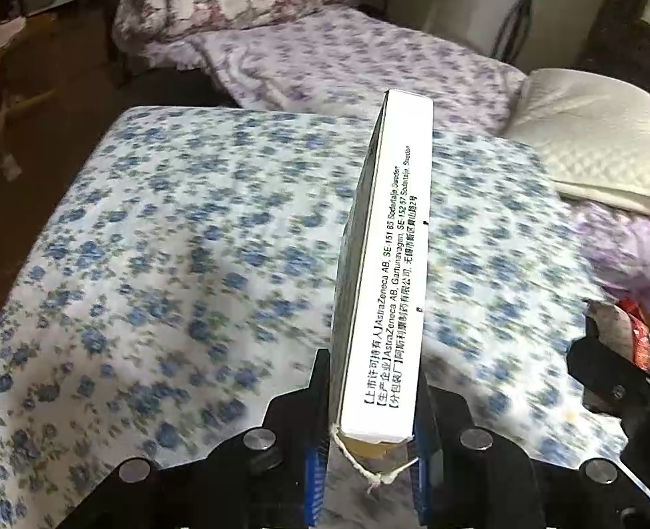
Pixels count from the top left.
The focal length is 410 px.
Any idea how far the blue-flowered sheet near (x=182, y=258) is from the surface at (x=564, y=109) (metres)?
Roughly 0.802 m

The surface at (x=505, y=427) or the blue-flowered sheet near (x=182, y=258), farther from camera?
The blue-flowered sheet near (x=182, y=258)

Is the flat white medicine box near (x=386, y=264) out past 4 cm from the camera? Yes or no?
Yes

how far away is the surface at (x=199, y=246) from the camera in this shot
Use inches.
Roughly 11.7 in

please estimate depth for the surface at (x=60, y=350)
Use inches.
Roughly 9.0 in

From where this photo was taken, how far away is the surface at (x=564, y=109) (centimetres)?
Roughly 71.0 cm

